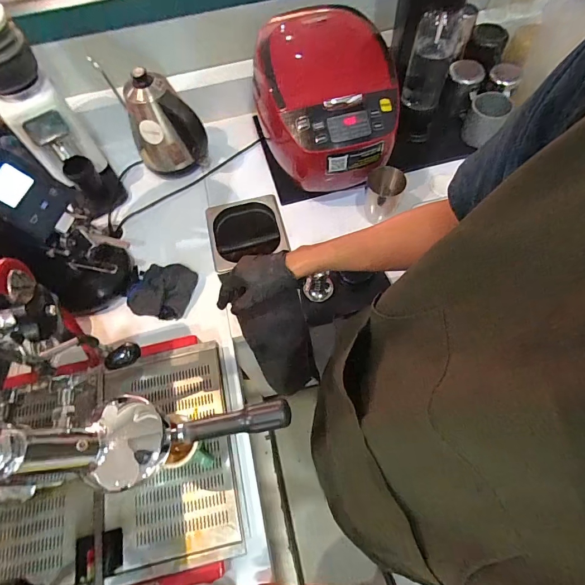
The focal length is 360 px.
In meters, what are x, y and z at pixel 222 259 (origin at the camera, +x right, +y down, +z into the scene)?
(-0.146, -0.068, 0.759)

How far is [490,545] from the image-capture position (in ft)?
0.928

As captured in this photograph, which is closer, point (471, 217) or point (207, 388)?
point (471, 217)

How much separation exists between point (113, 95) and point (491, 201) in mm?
872

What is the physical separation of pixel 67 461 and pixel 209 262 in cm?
46.4

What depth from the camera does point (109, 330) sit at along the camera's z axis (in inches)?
27.83

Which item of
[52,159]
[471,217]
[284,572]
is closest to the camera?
[471,217]

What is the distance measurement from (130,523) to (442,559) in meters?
0.389

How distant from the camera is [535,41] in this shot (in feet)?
2.720

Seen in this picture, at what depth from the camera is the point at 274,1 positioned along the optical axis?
2.574 feet

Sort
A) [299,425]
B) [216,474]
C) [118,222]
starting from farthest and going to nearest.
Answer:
[299,425] > [118,222] > [216,474]

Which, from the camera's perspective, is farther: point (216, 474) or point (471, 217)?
point (216, 474)

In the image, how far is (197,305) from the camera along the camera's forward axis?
0.718 m

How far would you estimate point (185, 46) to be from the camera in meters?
0.889

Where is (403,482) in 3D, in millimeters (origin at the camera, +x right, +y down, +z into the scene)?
(107, 183, 351)

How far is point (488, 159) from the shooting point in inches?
14.22

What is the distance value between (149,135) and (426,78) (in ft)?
1.981

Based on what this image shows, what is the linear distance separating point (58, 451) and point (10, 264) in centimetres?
23.3

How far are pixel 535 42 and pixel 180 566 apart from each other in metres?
1.212

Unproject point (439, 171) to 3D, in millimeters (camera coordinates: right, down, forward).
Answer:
(332, -274, 820)

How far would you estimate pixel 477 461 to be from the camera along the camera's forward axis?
0.275 m

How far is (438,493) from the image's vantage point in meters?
0.318

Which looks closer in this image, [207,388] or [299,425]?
[207,388]
